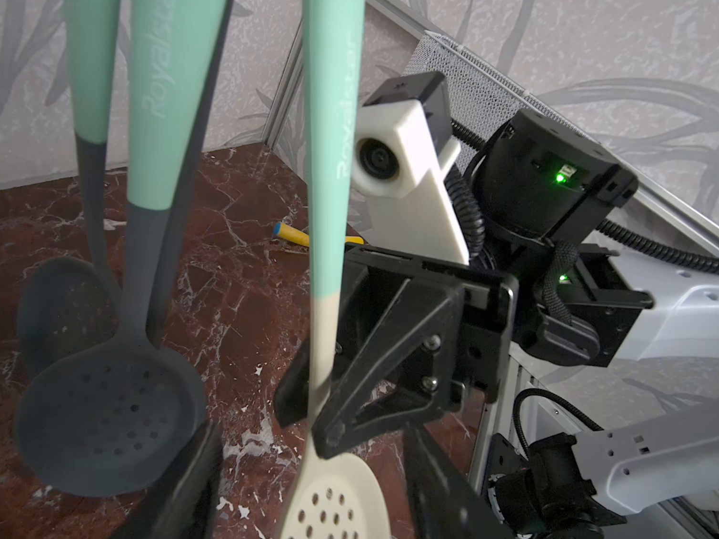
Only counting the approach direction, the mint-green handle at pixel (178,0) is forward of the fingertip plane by 2 centimeters.
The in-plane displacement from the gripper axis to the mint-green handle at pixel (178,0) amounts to 3 centimeters to the left and 10 centimeters up.
